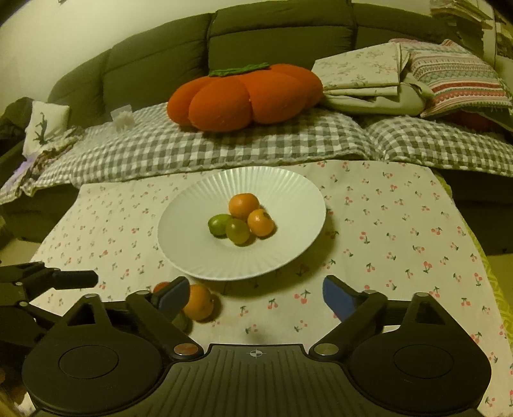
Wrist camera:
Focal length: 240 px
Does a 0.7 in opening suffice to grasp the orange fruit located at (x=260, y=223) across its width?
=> No
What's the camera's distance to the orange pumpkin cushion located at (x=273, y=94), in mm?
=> 398 mm
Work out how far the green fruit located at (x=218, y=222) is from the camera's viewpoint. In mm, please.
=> 300 mm
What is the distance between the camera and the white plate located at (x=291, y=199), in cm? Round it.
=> 32 cm
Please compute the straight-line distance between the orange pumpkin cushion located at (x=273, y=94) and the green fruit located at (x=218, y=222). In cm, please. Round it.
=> 27 cm
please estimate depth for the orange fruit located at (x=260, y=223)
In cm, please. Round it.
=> 28 cm
